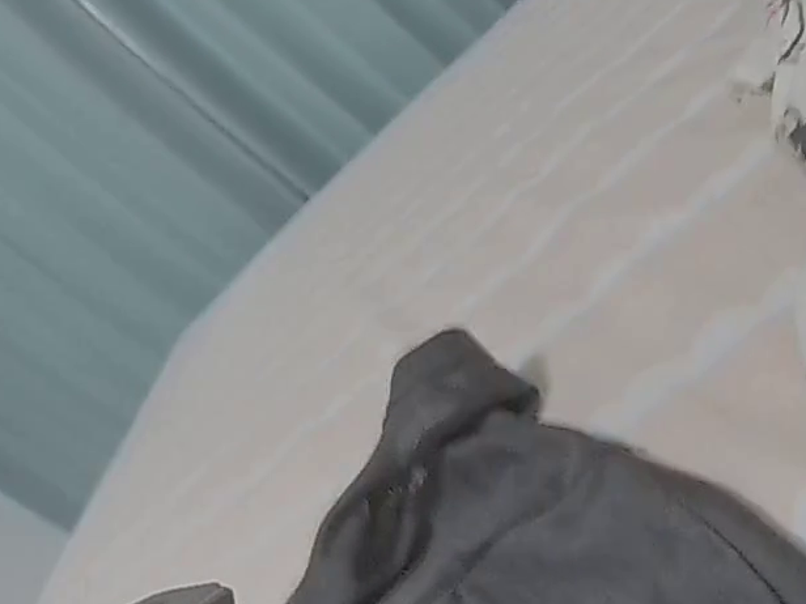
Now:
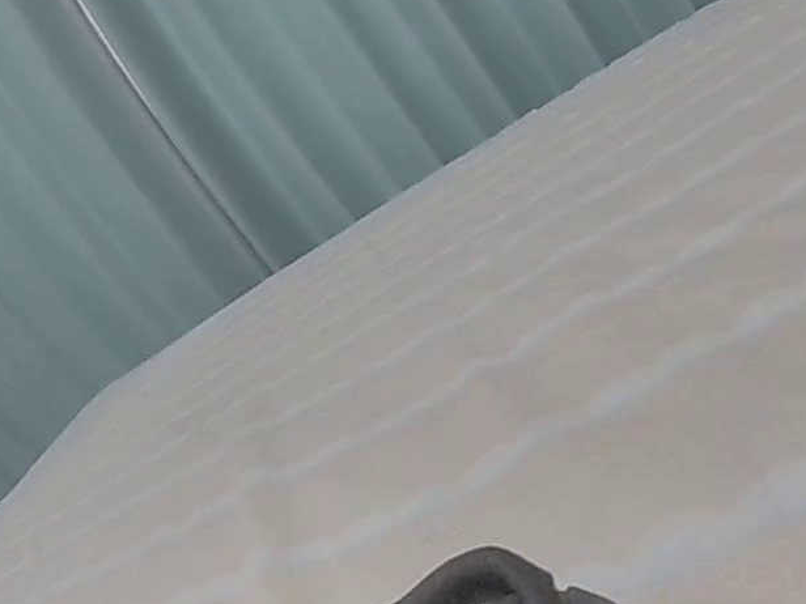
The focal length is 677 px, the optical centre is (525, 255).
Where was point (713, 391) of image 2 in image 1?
[672, 152]
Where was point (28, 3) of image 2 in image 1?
[28, 8]
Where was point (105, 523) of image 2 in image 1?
[245, 401]
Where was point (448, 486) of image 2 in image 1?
[517, 258]
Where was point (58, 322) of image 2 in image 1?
[121, 292]
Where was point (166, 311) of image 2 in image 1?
[220, 258]
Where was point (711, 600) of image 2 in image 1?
[678, 247]
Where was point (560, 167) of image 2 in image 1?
[552, 45]
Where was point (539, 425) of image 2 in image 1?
[569, 206]
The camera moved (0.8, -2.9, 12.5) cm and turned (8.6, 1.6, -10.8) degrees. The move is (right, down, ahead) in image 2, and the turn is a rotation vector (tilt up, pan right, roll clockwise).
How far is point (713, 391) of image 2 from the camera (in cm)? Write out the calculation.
Match in image 1: (672, 152)
Lens distortion: small
Without the rotation = (672, 152) rotated by (-8.6, -1.6, 10.8) degrees = (658, 281)
Parallax in y = 281 - 391 = -110 px
Pixels from centre = 281 - 255 = 26 px
Depth = (focal length * move down - pixels from centre * move ahead) / parallax = (677 * (-2.9) - 26 * 12.5) / (-110) = (-1963.3 - 325) / (-110) = -2288.3 / (-110) = 20.8 cm
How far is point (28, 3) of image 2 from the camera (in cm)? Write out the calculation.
Match in image 1: (28, 8)
Lens distortion: too large to triangulate
Depth: about 116.4 cm
